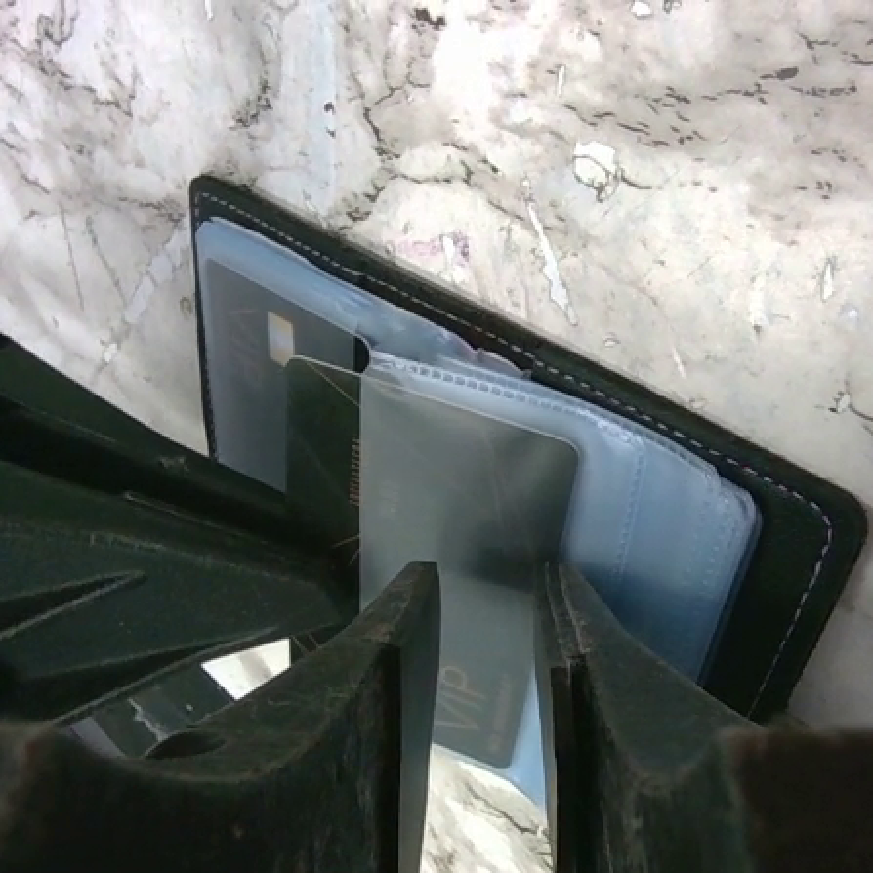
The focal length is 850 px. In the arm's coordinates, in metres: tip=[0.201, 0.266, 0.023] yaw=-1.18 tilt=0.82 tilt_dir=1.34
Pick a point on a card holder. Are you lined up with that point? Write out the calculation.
Card holder: pixel (813, 522)
Going straight down, the gripper lands at: (510, 566)
Gap right in the picture ~ 0.052 m
Gap up in the picture ~ 0.025 m
Picture right, in the arm's axes = (cos(yaw), sin(yaw)) = (cos(-1.18), sin(-1.18)) = (0.381, -0.925)
Picture up, in the arm's axes = (-sin(yaw), cos(yaw)) = (0.925, 0.381)
Move = gap right * picture right + gap up * picture up = 0.052 * (0.381, -0.925) + 0.025 * (0.925, 0.381) = (0.043, -0.039) m
Goal = tip + move = (0.201, 0.266) + (0.043, -0.039) = (0.244, 0.227) m
Distance to move = sqrt(0.043**2 + (-0.039)**2) = 0.058 m
Lined up (within 0.02 m)? 0.058 >= 0.02, so no
